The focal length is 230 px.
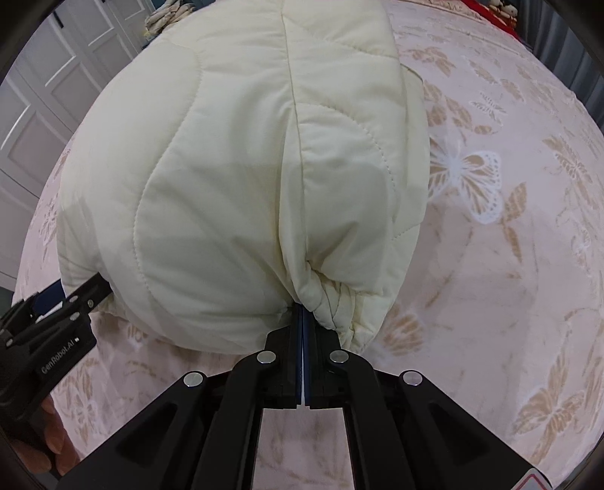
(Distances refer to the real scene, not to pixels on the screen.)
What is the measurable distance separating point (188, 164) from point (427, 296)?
14.0cm

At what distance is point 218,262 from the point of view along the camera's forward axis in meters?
0.089

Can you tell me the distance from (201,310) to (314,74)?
0.118m

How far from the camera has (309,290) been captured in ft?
0.316

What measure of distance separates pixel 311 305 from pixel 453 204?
12.6 centimetres

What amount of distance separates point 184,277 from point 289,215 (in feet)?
0.167

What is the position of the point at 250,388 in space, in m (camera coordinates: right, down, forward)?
(-0.016, 0.041, 0.061)

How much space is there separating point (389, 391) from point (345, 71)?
0.435 feet

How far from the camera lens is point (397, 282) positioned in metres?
0.108

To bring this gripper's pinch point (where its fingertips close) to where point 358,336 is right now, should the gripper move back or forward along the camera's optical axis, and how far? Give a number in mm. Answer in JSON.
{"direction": "back", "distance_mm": 24}

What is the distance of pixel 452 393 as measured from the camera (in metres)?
0.100

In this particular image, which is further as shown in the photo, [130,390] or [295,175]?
[130,390]

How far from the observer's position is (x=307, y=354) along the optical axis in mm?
82

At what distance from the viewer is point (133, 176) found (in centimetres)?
7.7

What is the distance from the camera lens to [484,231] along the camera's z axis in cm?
13.1

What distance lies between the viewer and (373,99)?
0.083 m

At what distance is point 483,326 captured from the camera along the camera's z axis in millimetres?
111

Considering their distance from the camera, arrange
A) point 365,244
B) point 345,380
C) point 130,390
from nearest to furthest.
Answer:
point 345,380 → point 365,244 → point 130,390

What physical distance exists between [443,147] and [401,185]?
0.120m

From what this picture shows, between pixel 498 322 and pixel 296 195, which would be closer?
pixel 296 195

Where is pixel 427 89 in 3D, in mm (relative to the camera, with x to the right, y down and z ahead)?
(140, -185, 188)

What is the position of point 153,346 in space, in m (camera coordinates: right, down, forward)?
(-0.109, 0.068, 0.135)

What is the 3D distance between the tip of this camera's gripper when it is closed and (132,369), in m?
0.146

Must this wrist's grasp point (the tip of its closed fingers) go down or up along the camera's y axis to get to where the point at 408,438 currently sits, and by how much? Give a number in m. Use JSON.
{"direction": "down", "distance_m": 0.018}

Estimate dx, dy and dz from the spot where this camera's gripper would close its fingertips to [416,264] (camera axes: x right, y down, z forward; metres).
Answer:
(0.068, -0.030, 0.002)

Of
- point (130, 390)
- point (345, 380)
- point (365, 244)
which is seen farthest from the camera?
point (130, 390)
